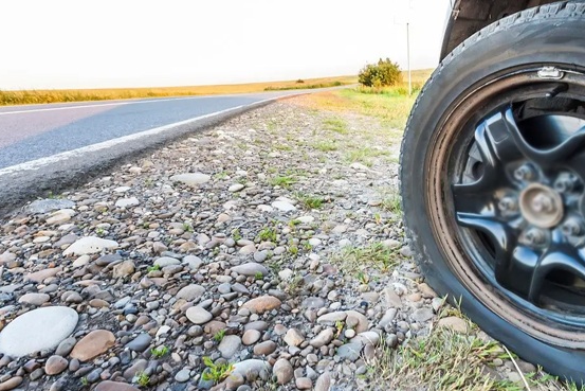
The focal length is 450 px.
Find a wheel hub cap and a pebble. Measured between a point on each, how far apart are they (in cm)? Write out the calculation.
Wheel hub cap: pixel (541, 206), depth ≈ 65.4 cm
Pebble: pixel (37, 331), depth ≈ 71.7 cm
Offset in the image plane ≈ 80.7 cm
Depth offset = 71.7 − 65.4 = 6.3 cm
Straight-line distance = √(offset in the image plane² + depth offset²) = √(80.7² + 6.3²) = 80.9 cm
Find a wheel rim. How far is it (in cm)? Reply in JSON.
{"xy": [559, 208], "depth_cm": 64.1}
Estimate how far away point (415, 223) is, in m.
0.827
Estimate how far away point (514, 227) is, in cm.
68.7
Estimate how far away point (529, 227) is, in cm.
67.3
